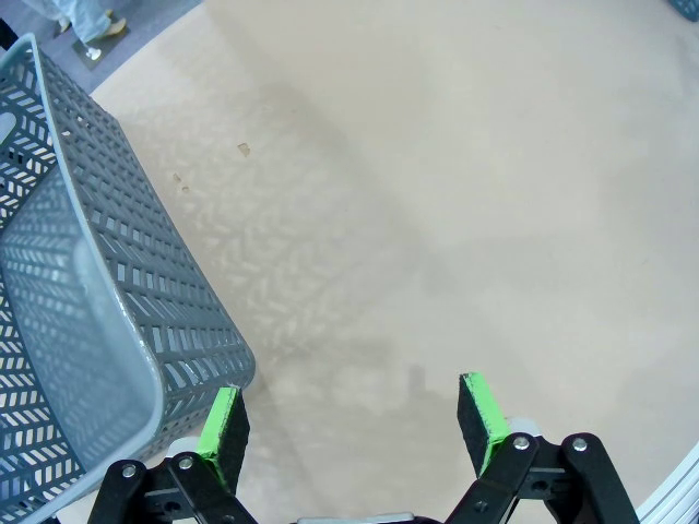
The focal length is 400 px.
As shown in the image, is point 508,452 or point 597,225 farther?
point 597,225

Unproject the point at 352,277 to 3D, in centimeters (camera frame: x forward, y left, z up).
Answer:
(25.4, -0.3, -0.9)

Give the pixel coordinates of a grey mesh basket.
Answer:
(66,329)

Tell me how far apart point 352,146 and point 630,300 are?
0.226 m

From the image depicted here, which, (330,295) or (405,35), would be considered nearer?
(330,295)

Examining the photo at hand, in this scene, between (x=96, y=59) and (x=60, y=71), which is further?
(x=96, y=59)

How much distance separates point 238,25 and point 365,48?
0.407 feet

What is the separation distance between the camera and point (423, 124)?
0.265 meters

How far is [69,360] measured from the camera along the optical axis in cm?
27.0

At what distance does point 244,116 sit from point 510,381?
0.885 feet

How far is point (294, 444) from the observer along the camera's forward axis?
241mm

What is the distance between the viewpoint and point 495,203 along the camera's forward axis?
0.818ft

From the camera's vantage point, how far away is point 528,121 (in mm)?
255

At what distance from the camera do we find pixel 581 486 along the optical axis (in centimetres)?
7.4

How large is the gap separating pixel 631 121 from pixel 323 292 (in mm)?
277

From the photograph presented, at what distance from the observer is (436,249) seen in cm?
25.0

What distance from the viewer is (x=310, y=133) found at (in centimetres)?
27.5

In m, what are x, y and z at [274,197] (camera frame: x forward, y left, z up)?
(0.270, 0.051, 0.047)
